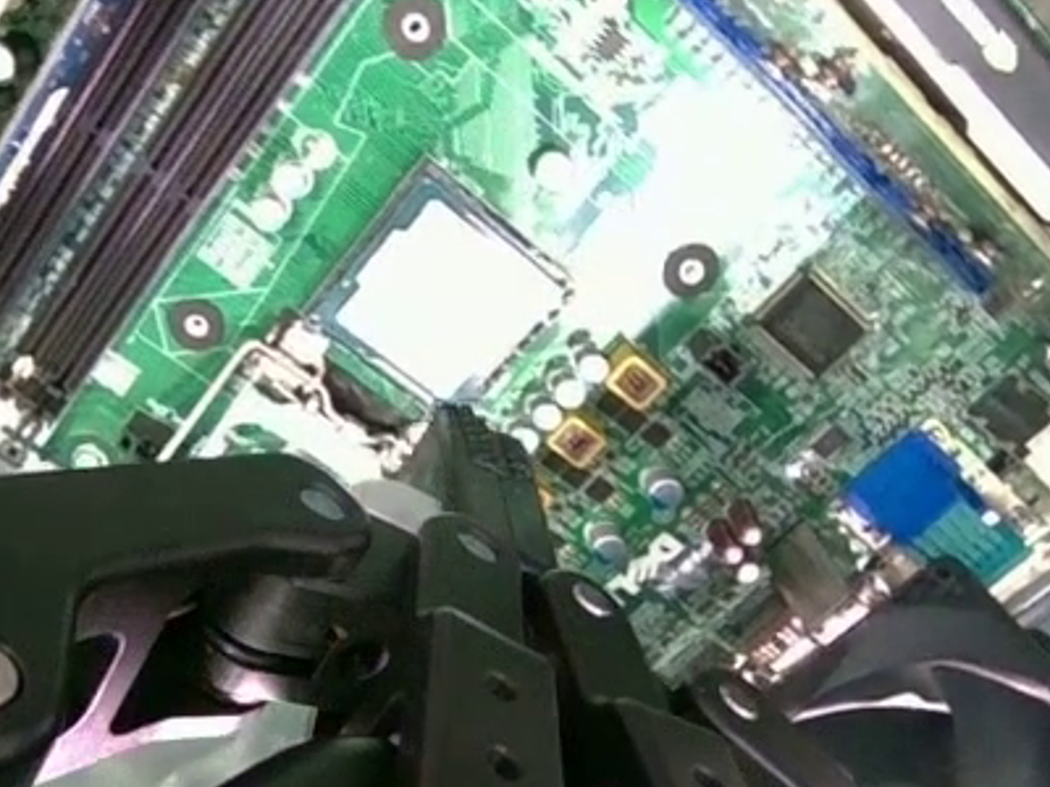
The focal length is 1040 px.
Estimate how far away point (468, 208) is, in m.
0.209
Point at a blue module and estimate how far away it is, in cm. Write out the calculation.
Pixel: (912, 494)
Edge pixels: (876, 456), (999, 578)
Size in the image = sqrt((999 - 876)^2 + (578 - 456)^2) = 173 px
Physical size: about 3.8 cm
Distance from the camera = focal length * physical size / size in the image = 1040 * 3.8 / 173 = 22.8 cm
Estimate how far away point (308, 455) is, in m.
0.238
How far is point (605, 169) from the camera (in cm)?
20.8
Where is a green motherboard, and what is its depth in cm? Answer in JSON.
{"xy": [528, 195], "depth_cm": 21.1}
